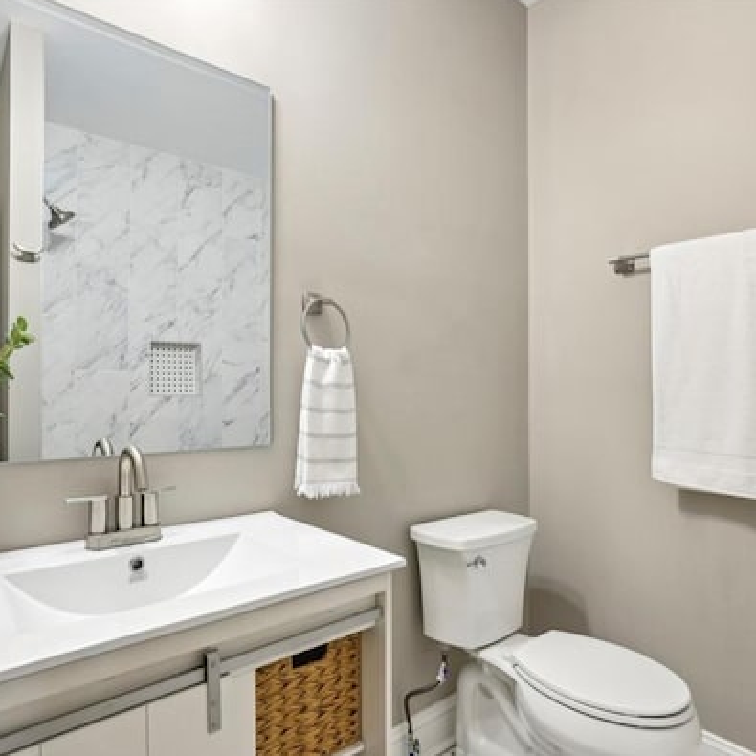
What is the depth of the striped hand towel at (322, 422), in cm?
141.0
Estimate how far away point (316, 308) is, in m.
1.492
